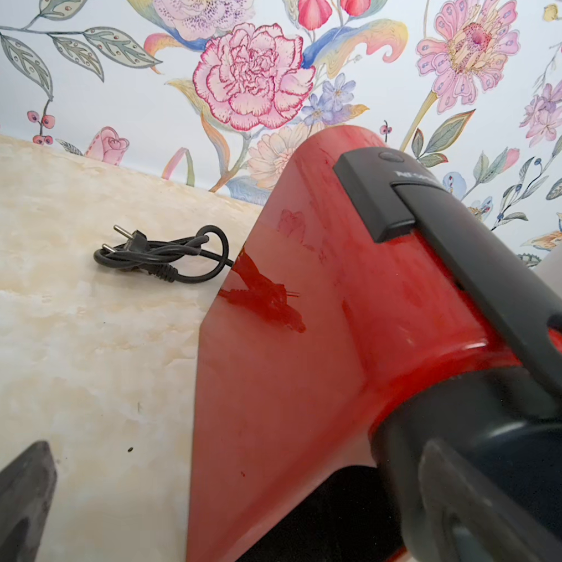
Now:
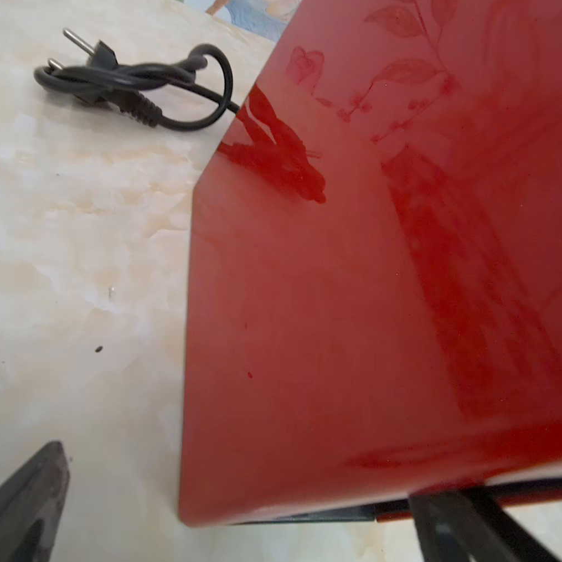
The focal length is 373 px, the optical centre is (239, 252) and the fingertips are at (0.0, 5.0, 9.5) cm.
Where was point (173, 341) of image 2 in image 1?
[183, 444]
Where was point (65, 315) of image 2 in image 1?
[107, 424]
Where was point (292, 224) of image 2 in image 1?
[278, 349]
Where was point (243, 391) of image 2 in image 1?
[237, 485]
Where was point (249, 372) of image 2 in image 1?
[242, 471]
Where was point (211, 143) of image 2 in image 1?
[213, 290]
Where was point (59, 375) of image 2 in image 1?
[103, 468]
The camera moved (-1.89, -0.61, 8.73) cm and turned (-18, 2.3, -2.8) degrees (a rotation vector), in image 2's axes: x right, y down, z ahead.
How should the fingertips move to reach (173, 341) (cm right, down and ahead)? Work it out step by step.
In image 1: (183, 444)
Lens distortion: small, but non-square pixels can throw off triangulation
Estimated depth: about 18.6 cm
Right of the camera: about -3.3 cm
Down from the camera: about 4.2 cm
Offset = (right, down, depth) - fingertips = (-3.3, 4.2, 18.6) - (0.0, 5.0, 9.5) = (-3.3, -0.8, 9.1) cm
Is that point where the fingertips would close? no
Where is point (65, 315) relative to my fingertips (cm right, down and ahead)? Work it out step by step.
In image 1: (107, 424)
Lens distortion: small
Without the rotation = (107, 424) rotated by (18, -2.3, 2.8) degrees = (97, 291)
Disparity in x = 97 - 65 = 32 px
Pixels from centre = 97 - 239 = -142 px
Depth = (focal length * move right - pixels from centre * move ahead) / disparity = (373 * (-1.89) - (-142) * 8.73) / 32 = (-704.97 - (-1239.66)) / 32 = 534.69 / 32 = 16.7 cm
Right of the camera = (x - centre x) * depth / focal length = (65 - 239) * 16.7 / 373 = -7.8 cm
Down from the camera = (y - centre y) * depth / focal length = (315 - 252) * 16.7 / 373 = 2.8 cm
Offset = (right, down, depth) - fingertips = (-7.8, 2.8, 16.7) - (0.0, 5.0, 9.5) = (-7.8, -2.2, 7.2) cm
Is that point where the fingertips would close? no
